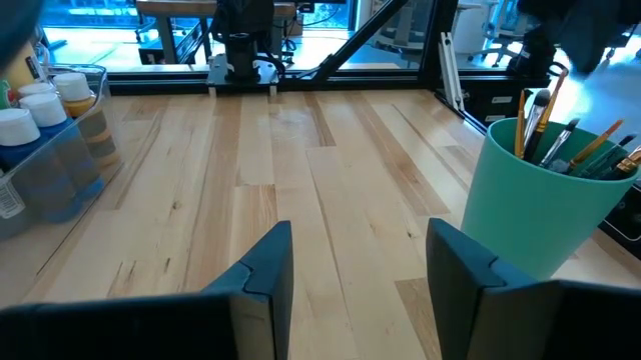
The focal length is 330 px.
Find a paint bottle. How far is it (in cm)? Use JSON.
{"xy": [43, 104], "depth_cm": 27.4}
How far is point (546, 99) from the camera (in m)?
0.20
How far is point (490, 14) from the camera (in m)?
3.32
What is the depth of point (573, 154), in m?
0.20
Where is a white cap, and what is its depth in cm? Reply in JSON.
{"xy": [18, 129], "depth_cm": 25.2}
